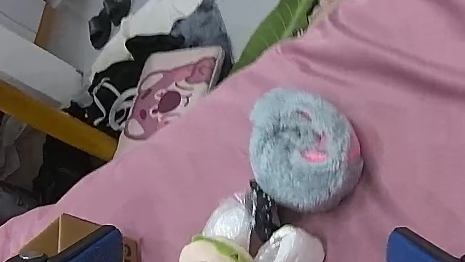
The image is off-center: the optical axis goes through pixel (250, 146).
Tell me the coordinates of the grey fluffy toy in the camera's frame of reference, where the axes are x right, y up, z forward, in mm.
[33, -21, 271]

